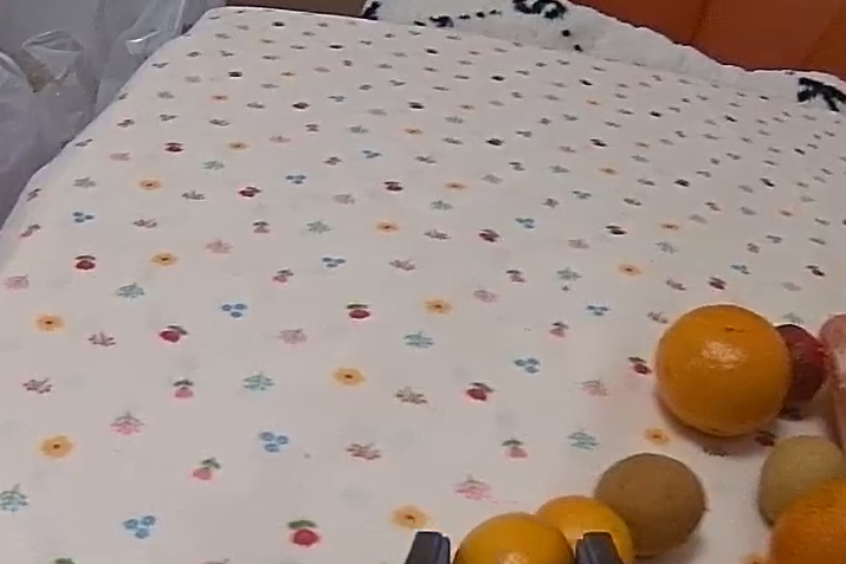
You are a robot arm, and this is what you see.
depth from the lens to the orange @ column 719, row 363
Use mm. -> 243 mm
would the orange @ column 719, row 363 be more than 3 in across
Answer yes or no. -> no
